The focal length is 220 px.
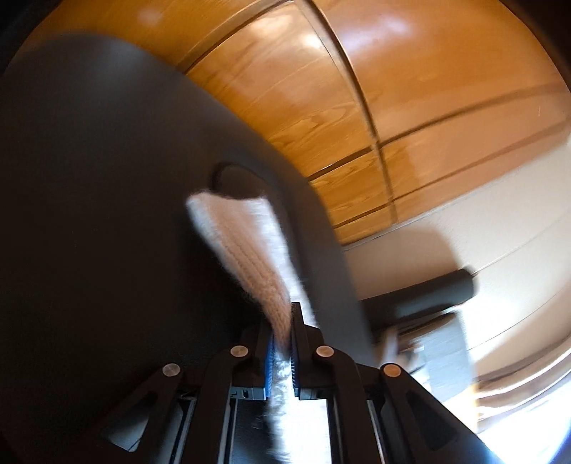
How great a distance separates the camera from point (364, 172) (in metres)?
0.580

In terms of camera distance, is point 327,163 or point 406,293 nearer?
point 327,163

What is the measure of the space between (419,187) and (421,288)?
46.1cm

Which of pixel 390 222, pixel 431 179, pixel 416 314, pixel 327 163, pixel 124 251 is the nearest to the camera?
pixel 124 251

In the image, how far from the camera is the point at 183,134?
0.456 feet

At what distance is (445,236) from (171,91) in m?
1.301

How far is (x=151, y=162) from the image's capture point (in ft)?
0.344

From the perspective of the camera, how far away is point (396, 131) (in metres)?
0.426

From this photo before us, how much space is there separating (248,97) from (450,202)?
1.224m

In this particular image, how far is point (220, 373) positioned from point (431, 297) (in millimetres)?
1042

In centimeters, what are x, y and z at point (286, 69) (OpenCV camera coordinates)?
(0.9, -26.3, 25.1)

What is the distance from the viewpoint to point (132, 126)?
0.313ft

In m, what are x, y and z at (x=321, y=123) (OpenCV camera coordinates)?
(0.080, -0.241, 0.383)

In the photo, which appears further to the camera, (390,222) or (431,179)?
(390,222)

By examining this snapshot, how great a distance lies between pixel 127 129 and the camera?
0.092 meters

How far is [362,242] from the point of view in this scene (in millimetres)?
1231

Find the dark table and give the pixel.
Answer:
(89,214)

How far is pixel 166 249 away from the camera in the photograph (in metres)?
0.100
